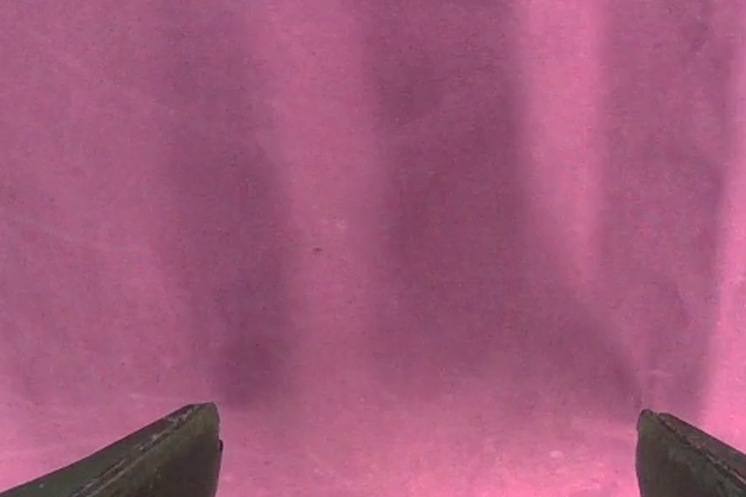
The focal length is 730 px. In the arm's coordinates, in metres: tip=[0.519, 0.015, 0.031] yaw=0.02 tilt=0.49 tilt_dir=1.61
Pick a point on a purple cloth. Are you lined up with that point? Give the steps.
Purple cloth: at (435, 191)
Spot straight below the gripper: (426, 409)
Offset right in the picture ~ 0.001 m
Offset up in the picture ~ 0.047 m
Picture right, in the arm's axes = (cos(yaw), sin(yaw)) = (cos(0.02), sin(0.02)) = (1.000, 0.020)
Picture up, in the arm's axes = (-sin(yaw), cos(yaw)) = (-0.020, 1.000)
Move = offset right * picture right + offset up * picture up = 0.001 * (1.000, 0.020) + 0.047 * (-0.020, 1.000) = (0.000, 0.047) m
Goal = tip + move = (0.519, 0.015) + (0.000, 0.047) = (0.519, 0.062) m
Distance to move = sqrt(0.000**2 + 0.047**2) = 0.047 m
Lined up (within 0.02 m)? 0.047 >= 0.02, so no
